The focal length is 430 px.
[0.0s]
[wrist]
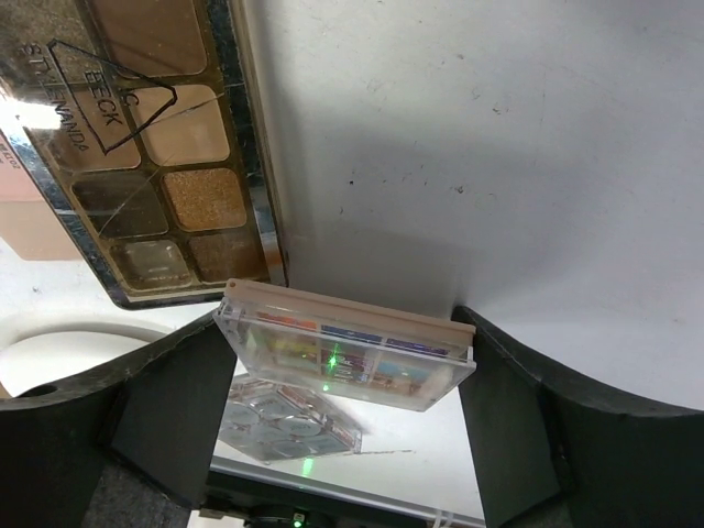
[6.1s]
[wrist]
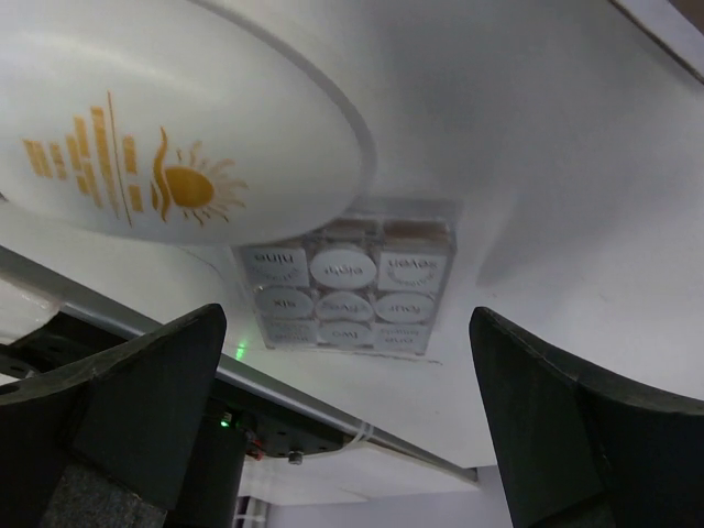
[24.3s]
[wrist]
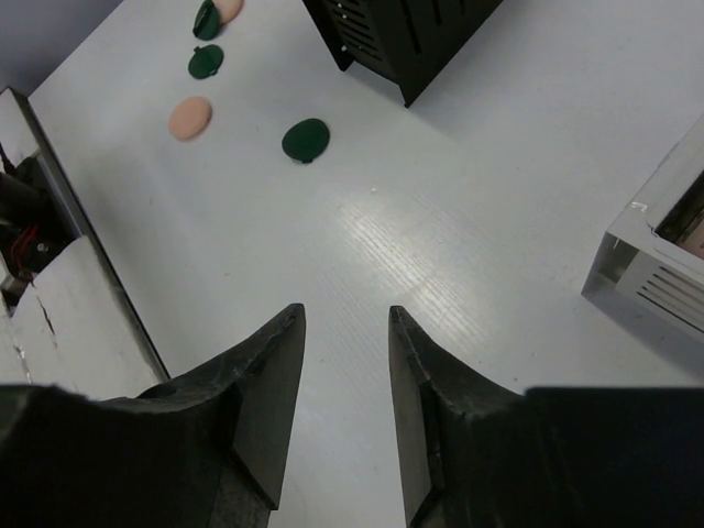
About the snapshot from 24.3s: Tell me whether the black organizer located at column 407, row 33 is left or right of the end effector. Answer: Right
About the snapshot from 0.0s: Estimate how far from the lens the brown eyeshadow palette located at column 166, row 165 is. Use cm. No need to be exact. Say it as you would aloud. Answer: Ten centimetres
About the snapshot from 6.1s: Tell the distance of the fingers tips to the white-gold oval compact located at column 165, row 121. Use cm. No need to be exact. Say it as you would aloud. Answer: Nine centimetres
